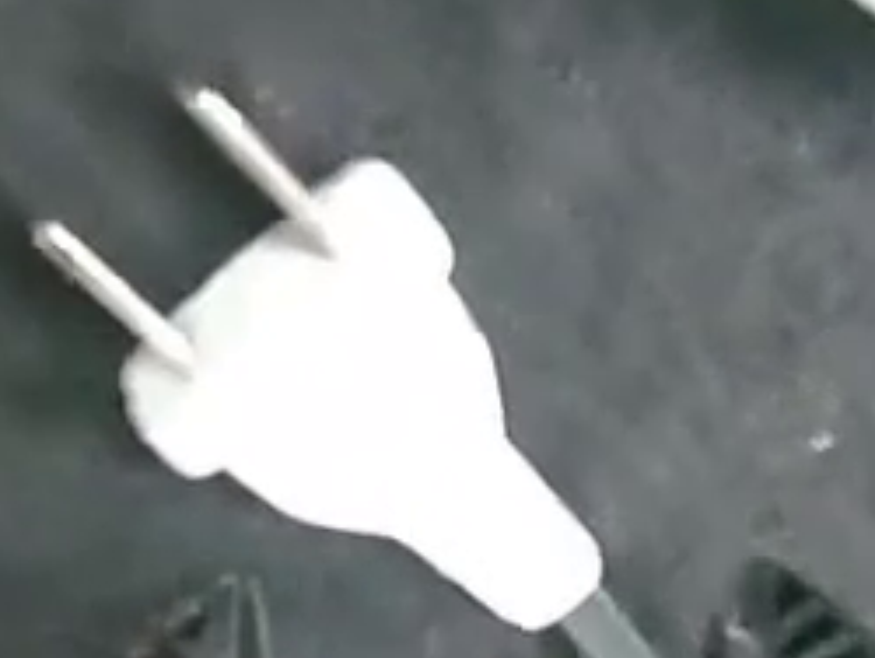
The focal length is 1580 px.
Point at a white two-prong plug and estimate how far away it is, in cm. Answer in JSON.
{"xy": [320, 376], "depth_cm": 11.1}
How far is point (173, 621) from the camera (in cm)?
12.2
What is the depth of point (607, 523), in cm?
13.7
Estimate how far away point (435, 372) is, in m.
0.114
